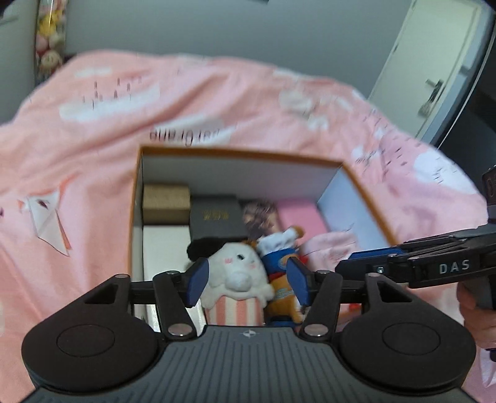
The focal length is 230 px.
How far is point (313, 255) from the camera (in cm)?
28.3
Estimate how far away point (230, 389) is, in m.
0.04
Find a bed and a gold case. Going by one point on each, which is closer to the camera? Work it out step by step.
Bed: at (192, 102), depth ≈ 43.9 cm
Gold case: at (166, 203), depth ≈ 26.5 cm
Depths: 26.5 < 43.9
Answer: gold case
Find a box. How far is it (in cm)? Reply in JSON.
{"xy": [236, 152], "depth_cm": 28.7}
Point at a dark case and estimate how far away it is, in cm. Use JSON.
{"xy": [217, 217], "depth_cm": 30.5}
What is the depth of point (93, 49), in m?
1.20
